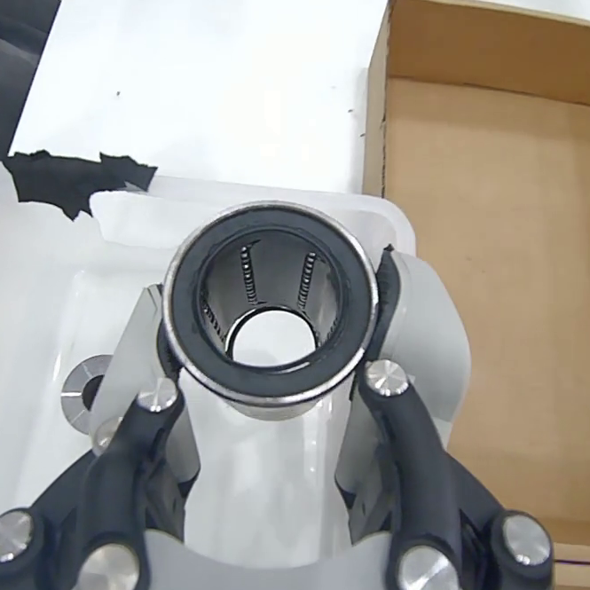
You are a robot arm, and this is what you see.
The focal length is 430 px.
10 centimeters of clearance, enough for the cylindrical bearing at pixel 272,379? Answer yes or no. yes
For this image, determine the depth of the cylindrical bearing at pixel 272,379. 0.098 meters
